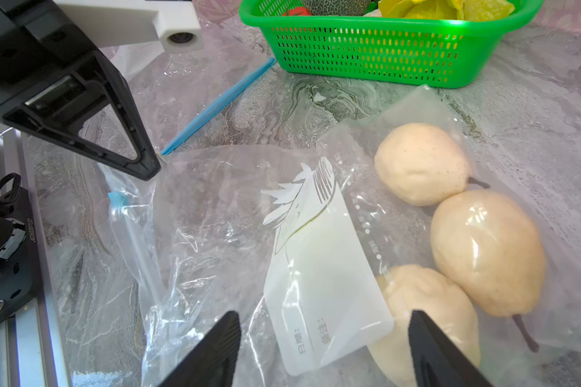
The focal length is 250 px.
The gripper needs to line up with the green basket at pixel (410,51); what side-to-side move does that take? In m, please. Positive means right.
0.105

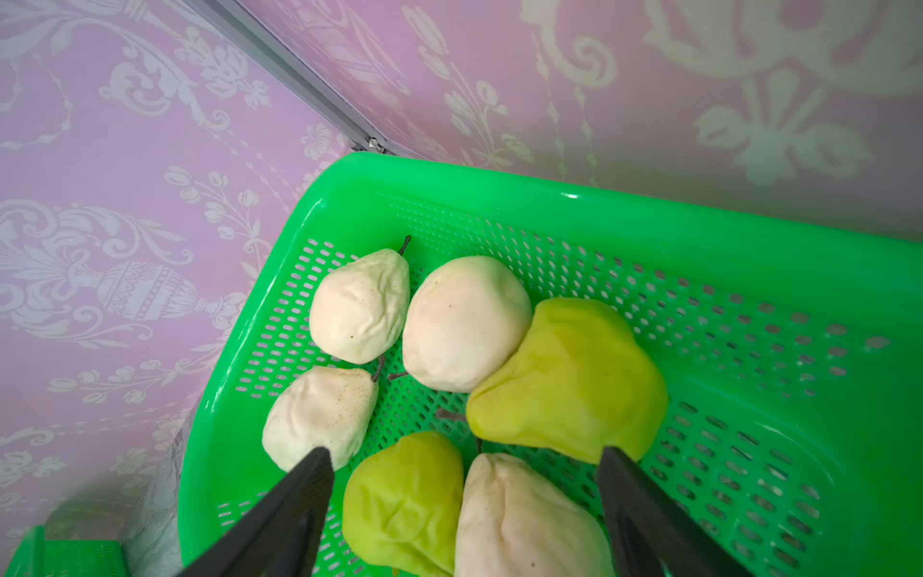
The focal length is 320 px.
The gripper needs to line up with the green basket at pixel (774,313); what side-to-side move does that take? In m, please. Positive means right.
0.092

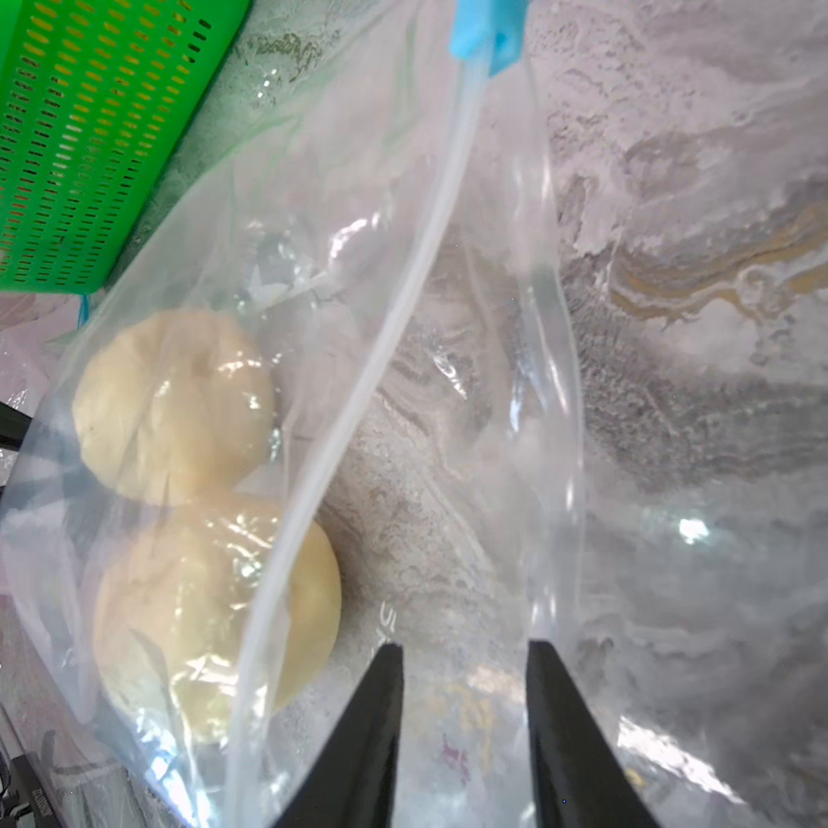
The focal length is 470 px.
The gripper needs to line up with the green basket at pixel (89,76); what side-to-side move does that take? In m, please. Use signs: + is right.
-0.204

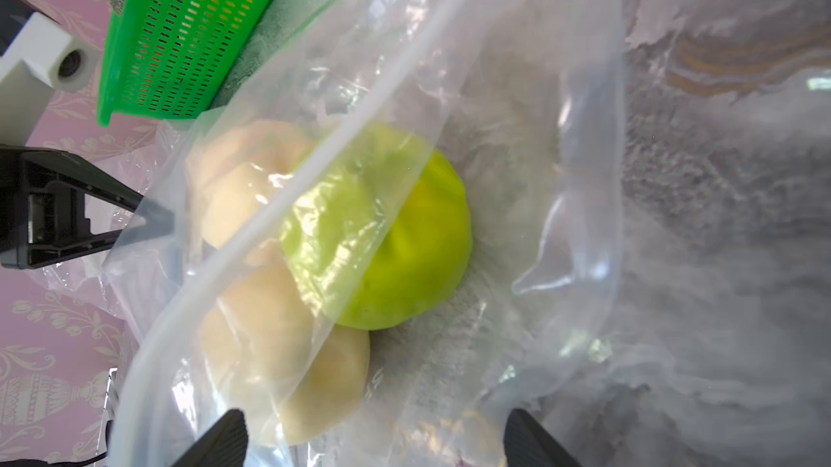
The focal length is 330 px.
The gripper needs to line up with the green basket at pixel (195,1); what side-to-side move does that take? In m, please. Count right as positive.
-0.153

